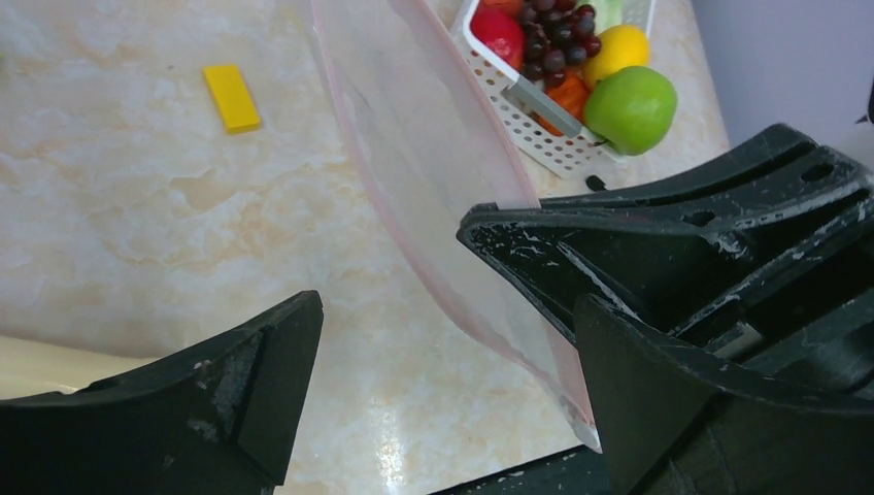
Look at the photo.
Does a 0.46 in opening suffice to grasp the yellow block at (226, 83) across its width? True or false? false
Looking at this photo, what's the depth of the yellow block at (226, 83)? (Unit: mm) 335 mm
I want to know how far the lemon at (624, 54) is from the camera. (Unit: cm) 43.1 cm
